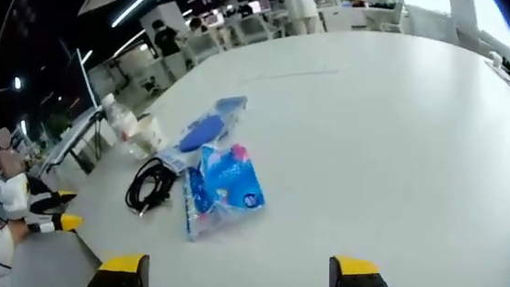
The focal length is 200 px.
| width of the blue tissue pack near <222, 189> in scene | 4.4in |
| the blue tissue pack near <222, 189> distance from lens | 10.3in |
